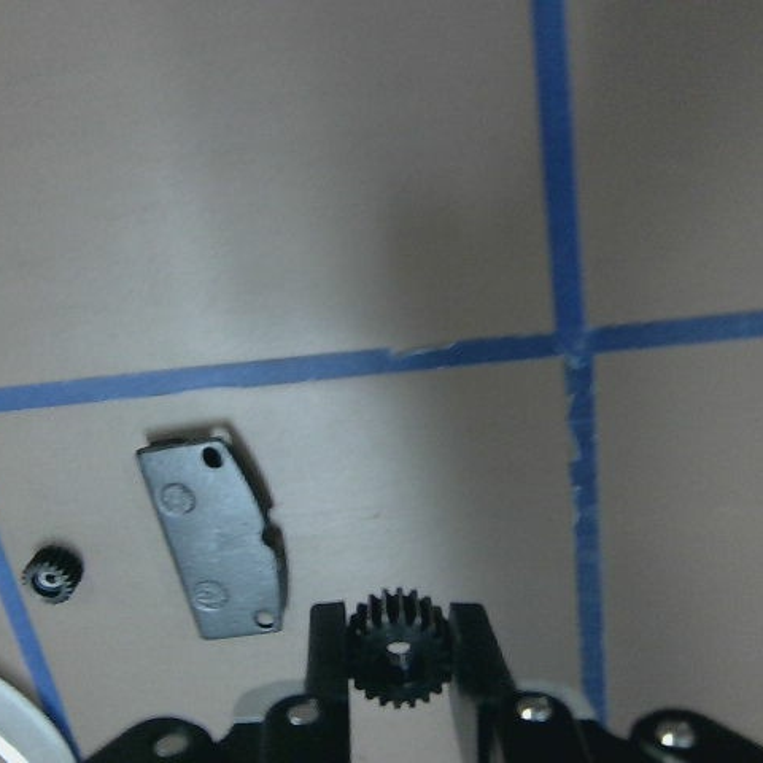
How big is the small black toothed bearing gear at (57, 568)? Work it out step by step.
True size ≈ 2.3 cm
Endpoints: (37, 595), (71, 551)
Apparent size = √((71 - 37)² + (595 - 551)²) = 56 px
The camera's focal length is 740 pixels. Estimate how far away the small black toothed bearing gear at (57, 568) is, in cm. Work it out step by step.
Distance from the camera = focal length × true size / apparent size = 740 × 2.3 / 56 = 30.4 cm
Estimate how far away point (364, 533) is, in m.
0.29
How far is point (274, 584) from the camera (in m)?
0.29
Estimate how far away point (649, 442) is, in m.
0.27
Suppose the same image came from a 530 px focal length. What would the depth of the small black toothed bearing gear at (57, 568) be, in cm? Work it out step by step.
Distance from the camera = focal length × true size / apparent size = 530 × 2.3 / 56 = 21.8 cm
